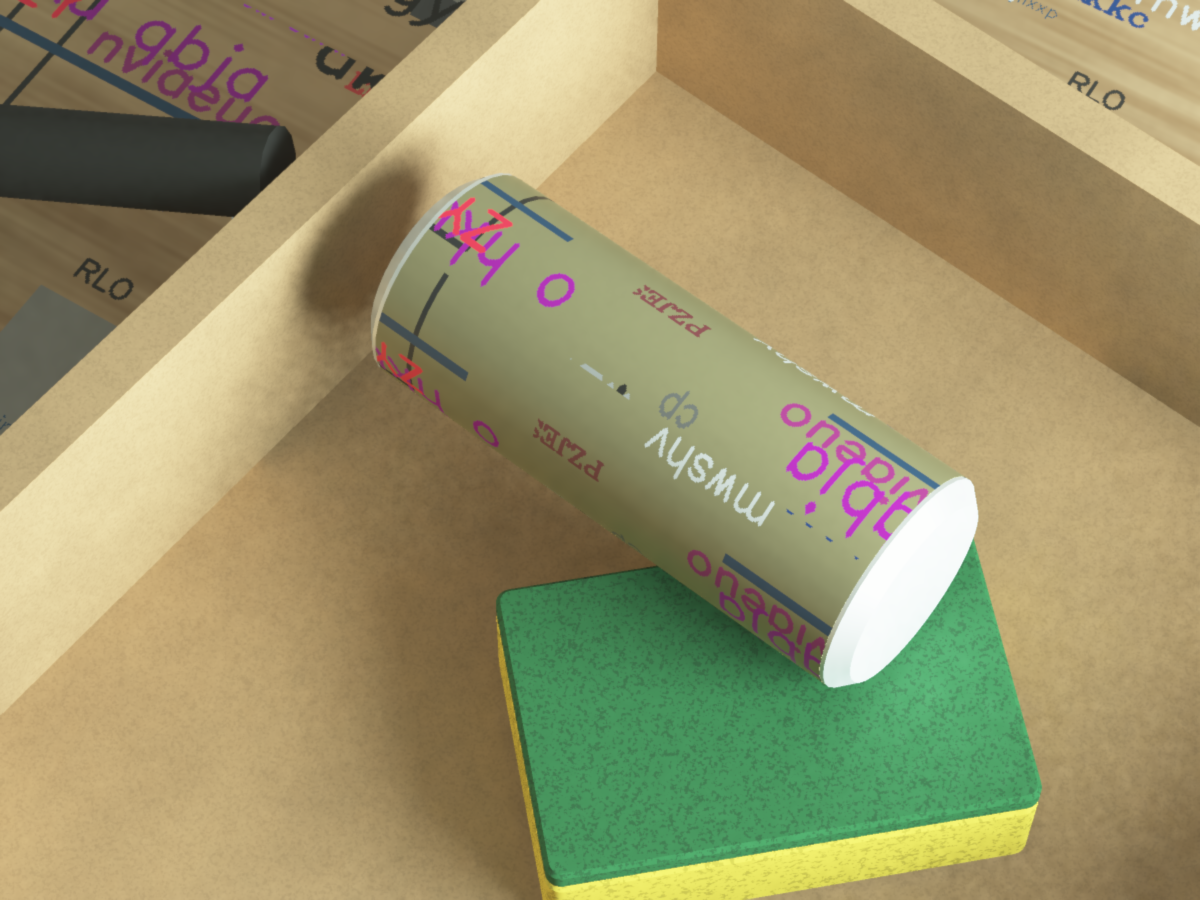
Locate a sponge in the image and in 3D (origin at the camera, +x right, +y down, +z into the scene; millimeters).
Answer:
(752, 745), at (33, 64, 675)

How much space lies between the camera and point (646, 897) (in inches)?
26.65

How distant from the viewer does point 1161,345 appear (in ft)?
2.42

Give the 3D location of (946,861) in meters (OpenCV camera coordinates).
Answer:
(0.076, 0.091, 0.691)

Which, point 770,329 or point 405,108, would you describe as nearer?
point 405,108

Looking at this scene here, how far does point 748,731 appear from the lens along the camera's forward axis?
2.219 ft

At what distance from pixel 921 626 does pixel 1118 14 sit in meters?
0.21

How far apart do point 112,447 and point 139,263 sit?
0.11 m

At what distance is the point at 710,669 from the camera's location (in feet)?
2.24

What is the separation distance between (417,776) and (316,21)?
0.22 m

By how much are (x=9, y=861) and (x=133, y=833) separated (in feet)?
0.09

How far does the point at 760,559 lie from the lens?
2.132 feet

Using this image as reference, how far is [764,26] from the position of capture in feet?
2.48

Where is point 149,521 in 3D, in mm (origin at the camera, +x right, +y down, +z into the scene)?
(-103, 16, 717)

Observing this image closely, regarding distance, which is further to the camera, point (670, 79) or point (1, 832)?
point (670, 79)

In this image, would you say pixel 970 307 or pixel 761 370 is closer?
pixel 761 370

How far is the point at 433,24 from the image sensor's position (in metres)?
0.82

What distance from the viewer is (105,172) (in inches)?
28.11
